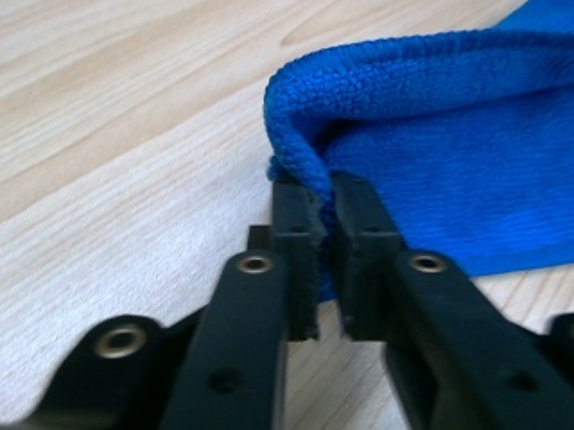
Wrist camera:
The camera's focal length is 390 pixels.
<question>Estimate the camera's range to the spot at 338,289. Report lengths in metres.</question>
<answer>0.086 m.</answer>
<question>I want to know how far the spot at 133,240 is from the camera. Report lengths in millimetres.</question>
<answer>114 mm.</answer>
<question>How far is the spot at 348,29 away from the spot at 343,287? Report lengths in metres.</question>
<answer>0.123 m.</answer>
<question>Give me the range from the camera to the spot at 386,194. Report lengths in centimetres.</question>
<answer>11.5 cm.</answer>
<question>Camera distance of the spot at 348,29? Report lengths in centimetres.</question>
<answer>16.1 cm.</answer>
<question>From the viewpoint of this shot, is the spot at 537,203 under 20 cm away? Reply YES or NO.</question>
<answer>YES.</answer>
